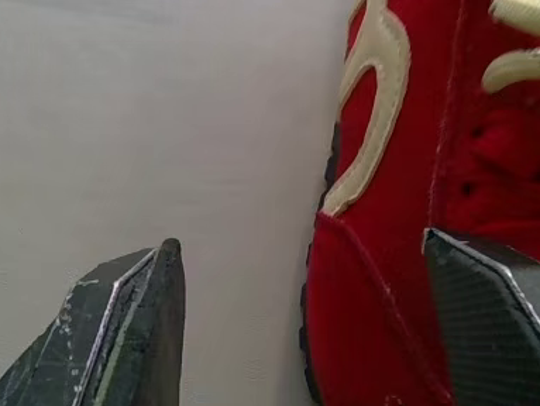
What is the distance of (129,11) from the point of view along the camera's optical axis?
0.725 feet

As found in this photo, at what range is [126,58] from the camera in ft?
0.70

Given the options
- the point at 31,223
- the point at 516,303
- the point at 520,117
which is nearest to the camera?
the point at 516,303

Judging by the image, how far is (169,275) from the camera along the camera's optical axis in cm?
8.4

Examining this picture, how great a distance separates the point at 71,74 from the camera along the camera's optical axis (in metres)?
0.21

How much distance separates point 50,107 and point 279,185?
8.8 centimetres

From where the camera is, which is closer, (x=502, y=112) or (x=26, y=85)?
(x=502, y=112)

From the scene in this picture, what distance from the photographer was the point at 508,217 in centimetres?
11.7

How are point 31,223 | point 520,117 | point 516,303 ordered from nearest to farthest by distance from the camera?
point 516,303 < point 520,117 < point 31,223

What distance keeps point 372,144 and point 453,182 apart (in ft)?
0.10

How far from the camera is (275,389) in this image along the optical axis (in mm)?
171

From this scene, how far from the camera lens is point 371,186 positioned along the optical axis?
0.14 meters

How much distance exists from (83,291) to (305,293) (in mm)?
114

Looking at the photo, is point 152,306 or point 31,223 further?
point 31,223

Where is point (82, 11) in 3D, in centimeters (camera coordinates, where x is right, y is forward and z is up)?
(-7.4, 21.8, 7.5)

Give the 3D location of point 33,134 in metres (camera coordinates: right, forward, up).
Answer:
(-0.084, 0.196, 0.024)

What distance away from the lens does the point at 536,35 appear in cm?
10.7

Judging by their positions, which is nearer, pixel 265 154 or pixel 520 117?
pixel 520 117

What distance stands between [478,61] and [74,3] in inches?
6.49

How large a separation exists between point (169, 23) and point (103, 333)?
0.586 feet

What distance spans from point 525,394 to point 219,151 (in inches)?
5.89

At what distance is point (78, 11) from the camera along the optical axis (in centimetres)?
21.8

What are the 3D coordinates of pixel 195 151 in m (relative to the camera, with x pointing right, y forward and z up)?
(-0.027, 0.201, 0.018)
